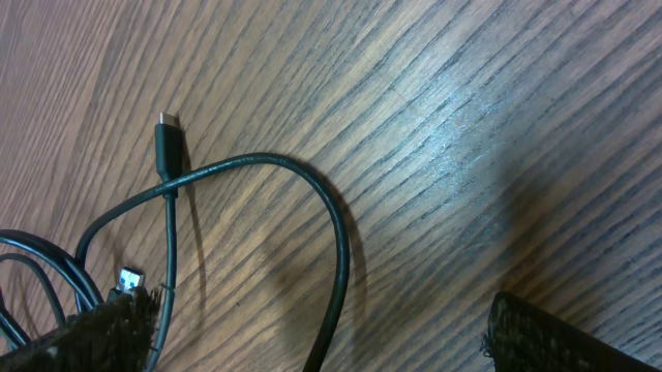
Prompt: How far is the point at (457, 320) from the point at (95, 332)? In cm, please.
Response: 10.4

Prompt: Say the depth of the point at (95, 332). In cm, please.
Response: 6.8

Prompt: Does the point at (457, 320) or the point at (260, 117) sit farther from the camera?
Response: point at (260, 117)

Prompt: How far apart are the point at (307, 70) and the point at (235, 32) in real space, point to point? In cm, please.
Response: 4.2

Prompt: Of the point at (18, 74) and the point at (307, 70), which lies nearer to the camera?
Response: point at (307, 70)

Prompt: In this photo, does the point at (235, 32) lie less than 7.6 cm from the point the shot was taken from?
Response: no

